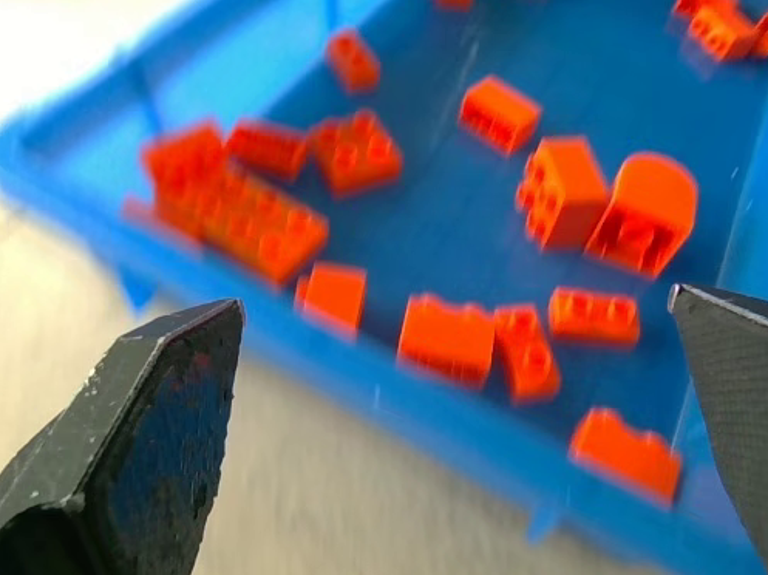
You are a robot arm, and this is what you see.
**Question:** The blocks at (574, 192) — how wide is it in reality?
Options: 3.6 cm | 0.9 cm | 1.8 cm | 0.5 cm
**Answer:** 3.6 cm

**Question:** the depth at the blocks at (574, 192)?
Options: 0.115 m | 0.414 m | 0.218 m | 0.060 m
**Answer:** 0.218 m

